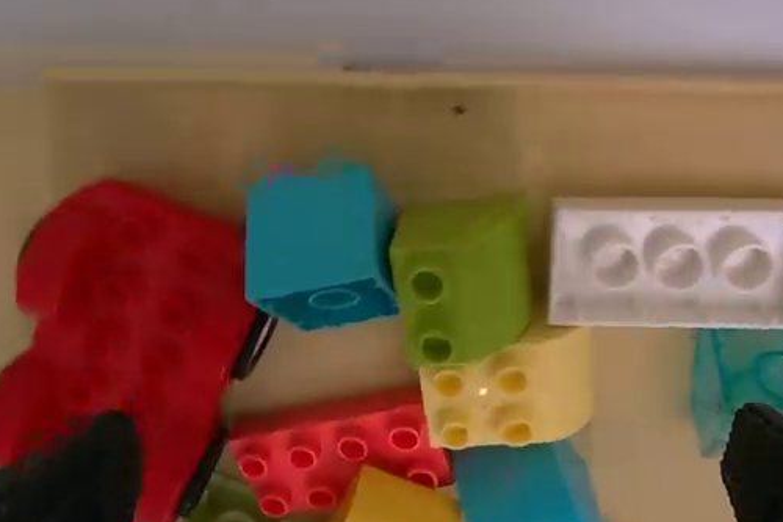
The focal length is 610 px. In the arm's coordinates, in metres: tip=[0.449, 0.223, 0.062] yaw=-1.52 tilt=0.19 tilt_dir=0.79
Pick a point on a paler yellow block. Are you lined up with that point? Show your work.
Paler yellow block: pixel (528, 394)
Spot straight below the gripper: (461, 308)
Offset right in the image ≈ 0.017 m
Offset up in the image ≈ -0.029 m
Image right, in the arm's axes = (cos(yaw), sin(yaw)) = (cos(-1.52), sin(-1.52)) = (0.051, -0.999)
Image up, in the arm's axes = (-sin(yaw), cos(yaw)) = (0.999, 0.051)
Move = offset right × image right + offset up × image up = 0.017 × (0.051, -0.999) + (-0.029) × (0.999, 0.051) = (-0.028, -0.018) m
New position = tip + move = (0.449, 0.223) + (-0.028, -0.018) = (0.421, 0.205) m
Distance to move = √((-0.028)² + (-0.018)²) = 0.033 m
Lined up (within 0.02 m)? 0.033 ≥ 0.02, so no
